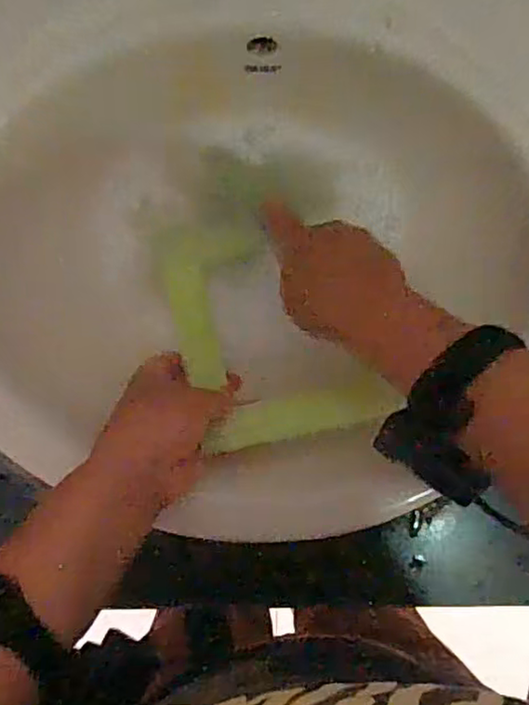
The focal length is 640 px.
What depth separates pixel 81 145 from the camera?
0.478 metres

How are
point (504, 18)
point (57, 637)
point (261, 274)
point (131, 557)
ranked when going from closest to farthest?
point (57, 637)
point (131, 557)
point (504, 18)
point (261, 274)

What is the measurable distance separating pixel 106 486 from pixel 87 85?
278 mm

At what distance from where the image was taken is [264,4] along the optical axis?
1.511ft

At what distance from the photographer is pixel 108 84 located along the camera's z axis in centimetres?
46.7

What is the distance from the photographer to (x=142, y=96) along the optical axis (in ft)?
1.591

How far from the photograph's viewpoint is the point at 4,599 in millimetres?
320

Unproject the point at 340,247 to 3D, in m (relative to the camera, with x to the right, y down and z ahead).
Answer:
(0.053, -0.072, 0.453)

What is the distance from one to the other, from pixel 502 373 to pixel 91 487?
23.8 centimetres

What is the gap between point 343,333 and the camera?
1.438ft

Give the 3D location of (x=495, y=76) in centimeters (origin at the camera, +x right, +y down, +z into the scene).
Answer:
(15.7, -18.6, 44.6)

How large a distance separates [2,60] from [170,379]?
0.754 feet

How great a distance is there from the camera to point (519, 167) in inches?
17.83

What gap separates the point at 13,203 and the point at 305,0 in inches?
9.66

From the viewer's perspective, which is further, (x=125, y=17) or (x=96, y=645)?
(x=125, y=17)

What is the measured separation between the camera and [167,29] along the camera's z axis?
1.518 feet

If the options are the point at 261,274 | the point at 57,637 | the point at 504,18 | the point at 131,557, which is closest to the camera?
the point at 57,637

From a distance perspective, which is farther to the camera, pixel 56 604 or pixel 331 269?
pixel 331 269

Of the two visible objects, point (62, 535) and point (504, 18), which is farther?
point (504, 18)

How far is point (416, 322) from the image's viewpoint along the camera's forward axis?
42.2 centimetres

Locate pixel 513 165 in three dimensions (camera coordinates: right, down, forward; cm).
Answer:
(17.3, -12.9, 45.4)

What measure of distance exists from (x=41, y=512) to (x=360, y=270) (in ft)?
0.840

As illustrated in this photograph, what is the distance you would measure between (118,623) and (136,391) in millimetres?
141
